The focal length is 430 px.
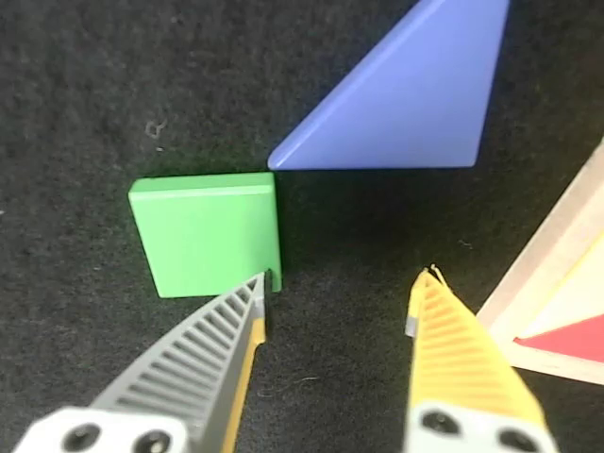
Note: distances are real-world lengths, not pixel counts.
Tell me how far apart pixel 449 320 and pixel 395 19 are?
0.214 ft

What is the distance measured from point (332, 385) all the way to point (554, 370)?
76 millimetres

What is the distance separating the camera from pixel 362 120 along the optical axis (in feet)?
0.303

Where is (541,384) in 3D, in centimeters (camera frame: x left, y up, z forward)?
(-9.0, -5.9, 15.5)

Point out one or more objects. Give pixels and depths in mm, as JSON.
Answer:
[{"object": "green square block", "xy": [204, 231], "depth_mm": 110}]

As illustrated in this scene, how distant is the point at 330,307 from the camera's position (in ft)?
0.443

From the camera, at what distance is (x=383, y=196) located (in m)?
0.112

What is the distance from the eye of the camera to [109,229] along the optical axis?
121 mm

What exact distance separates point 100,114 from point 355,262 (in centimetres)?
7.7

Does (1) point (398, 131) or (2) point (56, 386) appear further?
(2) point (56, 386)

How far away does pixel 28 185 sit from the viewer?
4.45 inches

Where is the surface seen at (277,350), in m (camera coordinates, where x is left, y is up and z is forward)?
(0.005, -0.044, 0.147)

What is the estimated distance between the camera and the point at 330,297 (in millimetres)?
133

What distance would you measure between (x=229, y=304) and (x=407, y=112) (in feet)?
0.202

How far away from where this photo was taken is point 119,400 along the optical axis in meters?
0.079

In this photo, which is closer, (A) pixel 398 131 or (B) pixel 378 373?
(A) pixel 398 131

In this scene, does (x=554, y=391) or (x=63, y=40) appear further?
(x=554, y=391)

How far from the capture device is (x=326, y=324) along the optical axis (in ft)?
0.457
